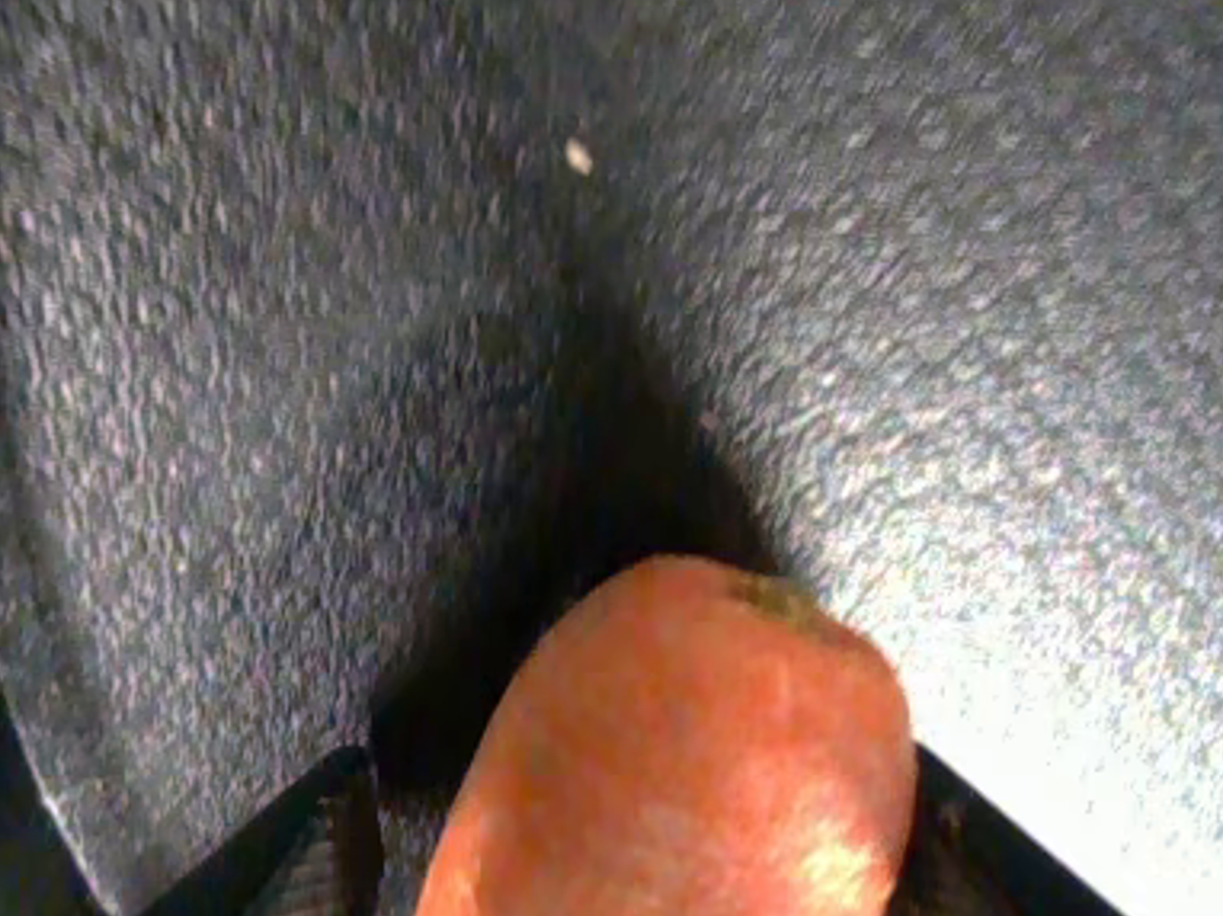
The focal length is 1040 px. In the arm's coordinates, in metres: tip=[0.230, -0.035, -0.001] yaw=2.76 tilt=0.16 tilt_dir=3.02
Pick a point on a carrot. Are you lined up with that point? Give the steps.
Carrot: at (680, 818)
Going straight down, the gripper lands at: (613, 735)
Gap right in the image ≈ 0.000 m
Gap up in the image ≈ 0.016 m, after correcting for the viewing angle (in raw pixels, the point is below the landing spot)
Image right, in the arm's axes = (cos(yaw), sin(yaw)) = (cos(2.76), sin(2.76)) = (-0.928, 0.372)
Image up, in the arm's axes = (-sin(yaw), cos(yaw)) = (-0.372, -0.928)
Move = gap right × image right + gap up × image up = 0.000 × (-0.928, 0.372) + 0.016 × (-0.372, -0.928) = (-0.006, -0.015) m
Goal = tip + move = (0.230, -0.035) + (-0.006, -0.015) = (0.224, -0.050) m
Length of the move = √((-0.006)² + (-0.015)²) = 0.016 m
Lined up (within 0.02 m)? 0.016 < 0.02, so yes
